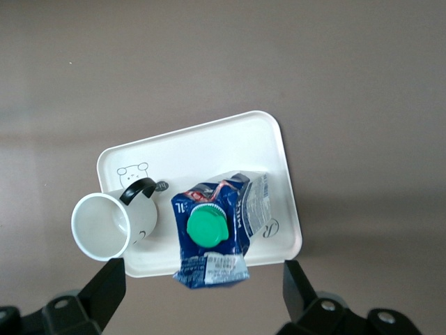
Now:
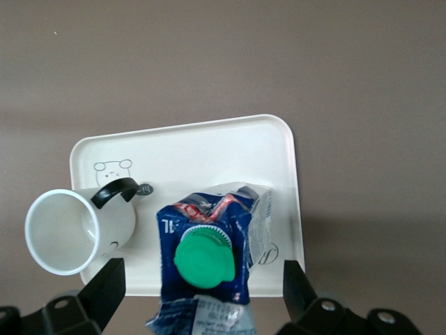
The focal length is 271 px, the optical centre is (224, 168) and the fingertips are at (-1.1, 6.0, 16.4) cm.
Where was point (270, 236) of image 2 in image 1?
[269, 212]
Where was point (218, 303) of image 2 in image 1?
[221, 257]
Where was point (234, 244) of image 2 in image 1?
[227, 214]
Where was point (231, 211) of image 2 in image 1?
[223, 192]
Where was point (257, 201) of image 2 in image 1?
[249, 183]
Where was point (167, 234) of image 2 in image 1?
[180, 213]
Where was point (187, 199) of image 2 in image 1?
[194, 188]
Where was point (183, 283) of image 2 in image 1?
[195, 245]
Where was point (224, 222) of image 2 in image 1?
[219, 200]
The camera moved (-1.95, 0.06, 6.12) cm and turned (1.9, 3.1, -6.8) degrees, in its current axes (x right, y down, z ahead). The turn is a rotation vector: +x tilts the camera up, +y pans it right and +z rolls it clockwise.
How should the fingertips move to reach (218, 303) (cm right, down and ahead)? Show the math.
Same point in image 1: (221, 257)
Lens distortion: small
Corrected for the turn = (221, 257) rotated by (-1.9, -3.1, 6.8) degrees = (195, 265)
Shift in y = 265 - 303 = -38 px
Pixels from centre = 265 - 168 = 97 px
Depth = (focal length * move down - pixels from centre * move ahead) / shift = (271 * 0.06 - 97 * 6.12) / (-38) = (16.26 - 593.64) / (-38) = -577.38 / (-38) = 15.2 cm
Right of the camera = (x - centre x) * depth / focal length = (218 - 224) * 15.2 / 271 = -0.3 cm
Down from the camera = (y - centre y) * depth / focal length = (303 - 168) * 15.2 / 271 = 7.6 cm
Offset = (right, down, depth) - fingertips = (-0.3, 7.6, 15.2) - (-1.1, 6.0, 16.4) = (0.8, 1.6, -1.2) cm
Between the fingers? maybe
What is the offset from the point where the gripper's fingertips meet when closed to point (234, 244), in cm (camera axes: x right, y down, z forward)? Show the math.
Same point in image 1: (227, 214)
Lens distortion: small
Corrected for the turn = (227, 214) rotated by (-1.9, -3.1, 6.8) degrees = (206, 223)
Shift in x = 206 - 234 = -28 px
Pixels from centre = 206 - 224 = -18 px
Depth = (focal length * move right - pixels from centre * move ahead) / shift = (271 * (-1.95) - (-18) * 6.12) / (-28) = (-528.45 - (-110.16)) / (-28) = -418.29 / (-28) = 14.9 cm
Right of the camera = (x - centre x) * depth / focal length = (234 - 224) * 14.9 / 271 = 0.5 cm
Down from the camera = (y - centre y) * depth / focal length = (244 - 168) * 14.9 / 271 = 4.2 cm
Offset = (right, down, depth) - fingertips = (0.5, 4.2, 14.9) - (-1.1, 6.0, 16.4) = (1.6, -1.8, -1.5) cm
Between the fingers? no
